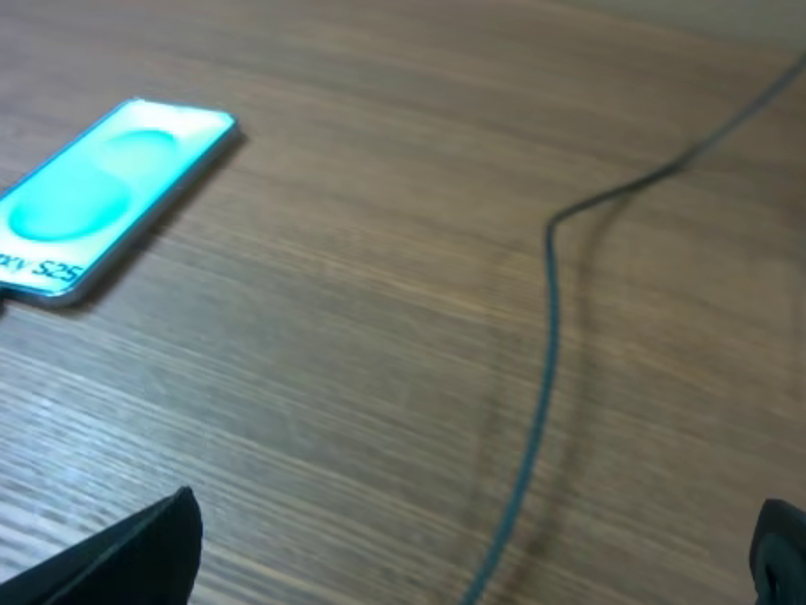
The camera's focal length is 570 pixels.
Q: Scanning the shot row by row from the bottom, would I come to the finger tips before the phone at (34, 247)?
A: Yes
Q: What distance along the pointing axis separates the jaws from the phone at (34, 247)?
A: 15.4 centimeters
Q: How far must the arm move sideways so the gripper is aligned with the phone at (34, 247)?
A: Left by 18.6 centimeters
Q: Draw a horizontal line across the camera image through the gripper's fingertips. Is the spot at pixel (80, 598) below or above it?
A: Below
